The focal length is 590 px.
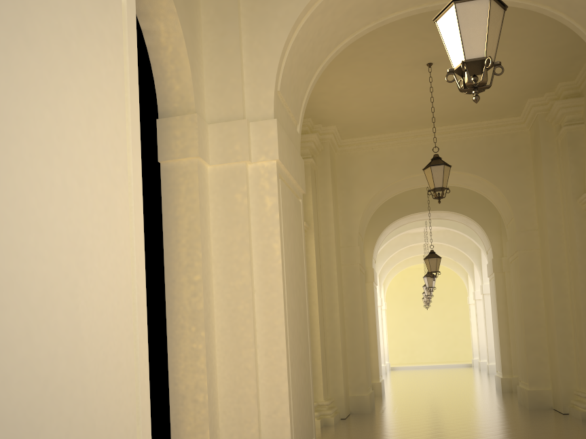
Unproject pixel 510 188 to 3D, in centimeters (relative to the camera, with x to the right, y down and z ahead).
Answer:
(498, -69, 1400)

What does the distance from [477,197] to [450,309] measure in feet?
73.1

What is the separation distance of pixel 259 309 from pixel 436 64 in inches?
279

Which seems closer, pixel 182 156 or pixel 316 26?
pixel 182 156

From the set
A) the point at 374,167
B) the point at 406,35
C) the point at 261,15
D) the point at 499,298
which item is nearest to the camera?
the point at 261,15

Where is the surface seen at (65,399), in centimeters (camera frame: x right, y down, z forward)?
(-85, 67, 214)

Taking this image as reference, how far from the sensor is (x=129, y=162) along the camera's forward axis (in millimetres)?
2957

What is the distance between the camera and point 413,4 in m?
7.49

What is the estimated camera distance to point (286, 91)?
269 inches

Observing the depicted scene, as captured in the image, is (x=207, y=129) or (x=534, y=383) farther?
(x=534, y=383)

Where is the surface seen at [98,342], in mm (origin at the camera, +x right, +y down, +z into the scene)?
(-812, 513, 2420)

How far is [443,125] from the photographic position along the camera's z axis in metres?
14.4

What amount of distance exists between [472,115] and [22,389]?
43.2 feet

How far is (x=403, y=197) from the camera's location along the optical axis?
62.4 feet

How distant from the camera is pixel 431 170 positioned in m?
10.7

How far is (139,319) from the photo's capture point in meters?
2.81

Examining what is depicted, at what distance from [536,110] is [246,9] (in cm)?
863

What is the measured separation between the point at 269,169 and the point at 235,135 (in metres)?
0.48

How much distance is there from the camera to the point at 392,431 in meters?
10.6

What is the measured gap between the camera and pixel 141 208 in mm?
2989

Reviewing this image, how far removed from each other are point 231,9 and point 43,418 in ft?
17.6

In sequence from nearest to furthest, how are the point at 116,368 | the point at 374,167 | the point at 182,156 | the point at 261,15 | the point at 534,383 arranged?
the point at 116,368 < the point at 182,156 < the point at 261,15 < the point at 534,383 < the point at 374,167

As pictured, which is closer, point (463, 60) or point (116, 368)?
point (116, 368)
